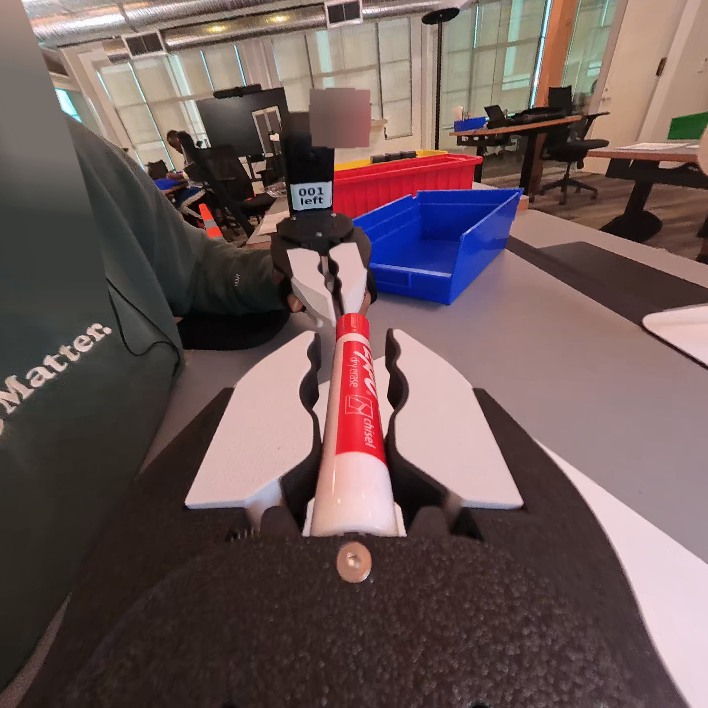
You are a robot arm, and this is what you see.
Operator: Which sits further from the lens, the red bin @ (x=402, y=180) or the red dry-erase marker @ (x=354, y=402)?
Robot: The red bin.
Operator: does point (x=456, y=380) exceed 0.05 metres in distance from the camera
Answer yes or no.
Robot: Yes.
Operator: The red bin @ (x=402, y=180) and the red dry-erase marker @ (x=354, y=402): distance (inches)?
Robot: About 33.7 inches.
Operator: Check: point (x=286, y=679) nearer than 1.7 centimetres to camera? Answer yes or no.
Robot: No.
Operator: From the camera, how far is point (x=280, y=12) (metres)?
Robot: About 4.508 metres.
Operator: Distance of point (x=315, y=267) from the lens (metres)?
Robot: About 0.249 metres.
